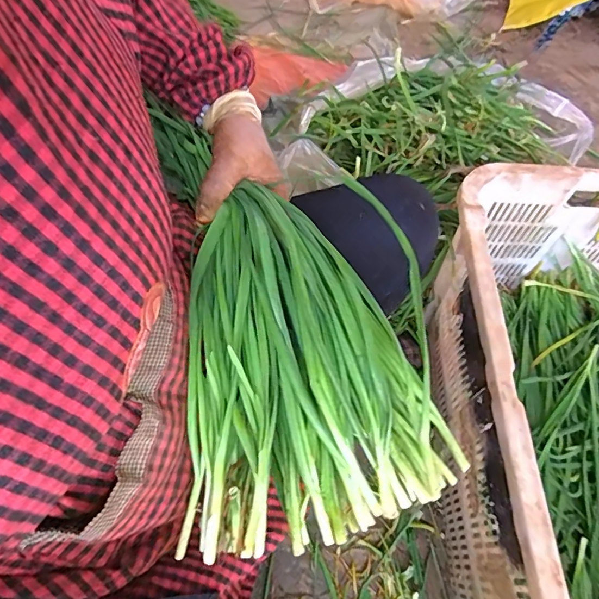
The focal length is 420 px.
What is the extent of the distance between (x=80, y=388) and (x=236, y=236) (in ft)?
0.597

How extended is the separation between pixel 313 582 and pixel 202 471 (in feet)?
1.536

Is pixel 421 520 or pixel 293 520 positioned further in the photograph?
pixel 421 520

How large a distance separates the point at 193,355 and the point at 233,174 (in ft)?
0.513

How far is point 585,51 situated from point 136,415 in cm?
180.1

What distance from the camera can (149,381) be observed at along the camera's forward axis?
29.0cm

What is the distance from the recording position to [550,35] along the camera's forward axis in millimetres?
1425

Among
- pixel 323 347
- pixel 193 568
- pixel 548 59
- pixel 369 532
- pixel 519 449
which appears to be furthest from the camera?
pixel 548 59

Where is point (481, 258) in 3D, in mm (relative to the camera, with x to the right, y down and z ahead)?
(224, -50, 518)

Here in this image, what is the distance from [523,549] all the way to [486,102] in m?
0.721

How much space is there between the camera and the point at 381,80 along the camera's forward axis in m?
0.749

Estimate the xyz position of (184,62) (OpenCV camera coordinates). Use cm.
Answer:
(-10.0, -20.7, 36.9)

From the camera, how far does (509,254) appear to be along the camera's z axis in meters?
0.747

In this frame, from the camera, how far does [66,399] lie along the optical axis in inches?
7.57

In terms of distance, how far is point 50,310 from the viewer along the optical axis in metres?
0.179

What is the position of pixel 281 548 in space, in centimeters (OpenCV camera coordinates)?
(-2.8, 39.6, 67.2)

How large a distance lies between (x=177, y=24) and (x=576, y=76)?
57.93 inches

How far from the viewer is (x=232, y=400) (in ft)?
0.964

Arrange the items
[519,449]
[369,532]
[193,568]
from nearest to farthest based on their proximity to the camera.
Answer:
1. [193,568]
2. [519,449]
3. [369,532]

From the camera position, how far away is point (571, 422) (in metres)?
0.619

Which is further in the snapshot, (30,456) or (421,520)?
(421,520)

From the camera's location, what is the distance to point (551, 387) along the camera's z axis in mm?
658

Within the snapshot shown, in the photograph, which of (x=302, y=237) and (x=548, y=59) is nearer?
(x=302, y=237)
